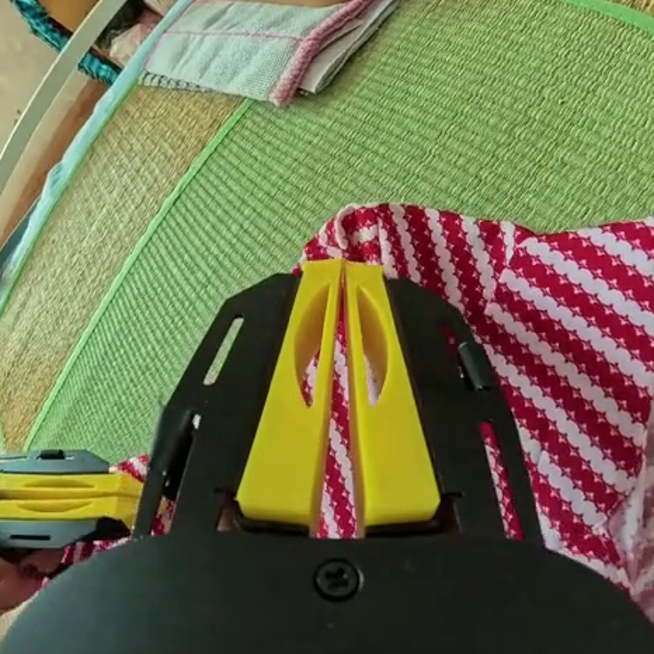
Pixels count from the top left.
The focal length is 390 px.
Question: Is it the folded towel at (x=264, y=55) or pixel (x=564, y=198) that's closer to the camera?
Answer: pixel (x=564, y=198)

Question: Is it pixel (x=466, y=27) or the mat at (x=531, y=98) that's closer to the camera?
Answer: the mat at (x=531, y=98)

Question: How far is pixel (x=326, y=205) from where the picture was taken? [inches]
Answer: 8.9 in

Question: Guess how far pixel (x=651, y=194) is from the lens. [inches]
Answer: 5.2 in

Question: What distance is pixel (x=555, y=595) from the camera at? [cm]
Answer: 4.5 cm

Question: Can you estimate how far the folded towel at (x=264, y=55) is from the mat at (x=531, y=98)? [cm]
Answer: 21.3 cm

